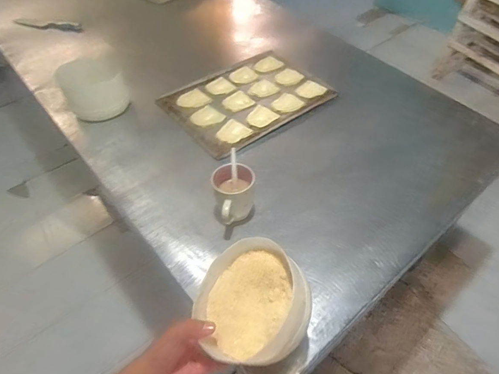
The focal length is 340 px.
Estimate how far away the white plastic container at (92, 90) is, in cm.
94.2
